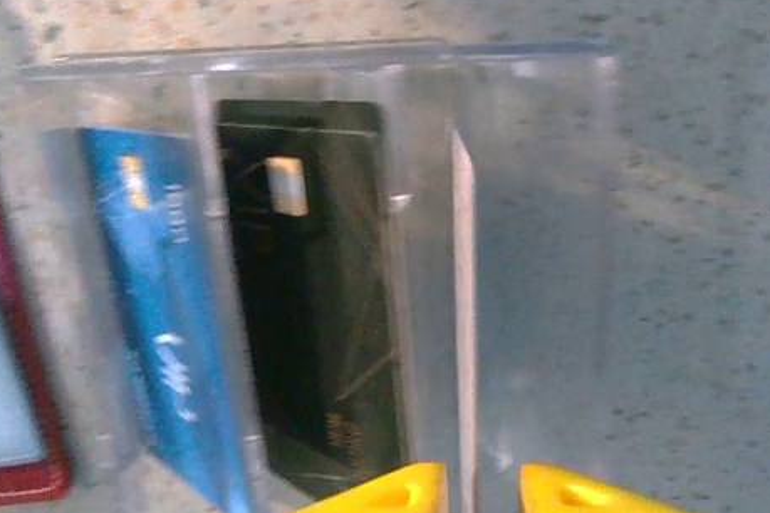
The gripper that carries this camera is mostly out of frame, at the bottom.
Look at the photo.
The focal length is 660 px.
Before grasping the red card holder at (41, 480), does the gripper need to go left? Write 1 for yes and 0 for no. 1
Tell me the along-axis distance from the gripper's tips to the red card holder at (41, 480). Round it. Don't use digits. six centimetres
